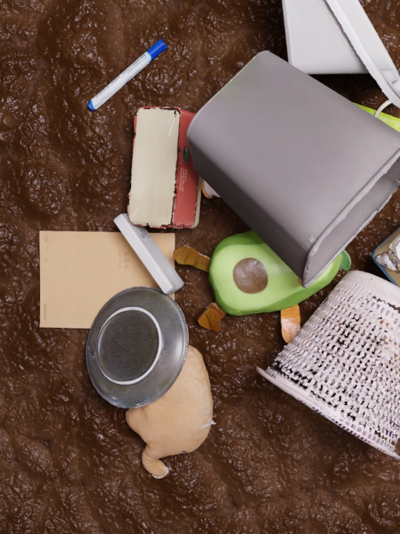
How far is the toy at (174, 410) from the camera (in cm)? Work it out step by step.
Edges: (191, 345), (157, 478)
True size ≈ 20.5 cm
Size in pixels = √((191 - 157)² + (478 - 345)²) = 137 px
Focal length ≈ 680 px
Depth = focal length · true size / size in pixels = 680 · 20.5 / 137 = 101.8 cm
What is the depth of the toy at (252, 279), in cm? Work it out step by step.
Edges: (174, 251), (336, 275)
True size ≈ 23.5 cm
Size in pixels = √((336 - 174)² + (275 - 251)²) = 164 px
Depth = focal length · true size / size in pixels = 680 · 23.5 / 164 = 97.4 cm
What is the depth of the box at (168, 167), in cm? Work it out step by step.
Edges: (172, 107), (162, 229)
True size ≈ 17.3 cm
Size in pixels = √((172 - 162)² + (229 - 107)²) = 122 px
Depth = focal length · true size / size in pixels = 680 · 17.3 / 122 = 96.4 cm
